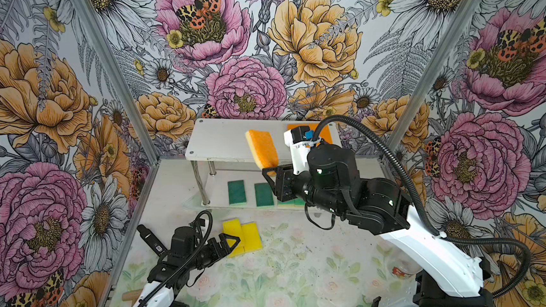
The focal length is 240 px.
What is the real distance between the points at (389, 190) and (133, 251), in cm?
91.0
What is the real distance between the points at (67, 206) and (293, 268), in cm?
74.7
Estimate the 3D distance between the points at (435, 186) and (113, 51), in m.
1.312
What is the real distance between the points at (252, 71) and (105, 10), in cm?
52.2
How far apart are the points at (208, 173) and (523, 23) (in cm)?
108.8
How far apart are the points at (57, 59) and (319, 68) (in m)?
0.850
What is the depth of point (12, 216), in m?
0.554
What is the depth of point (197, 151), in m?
0.774
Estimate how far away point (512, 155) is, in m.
0.654
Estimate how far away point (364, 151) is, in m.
1.281
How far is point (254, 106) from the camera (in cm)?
106.9
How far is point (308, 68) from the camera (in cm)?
94.7
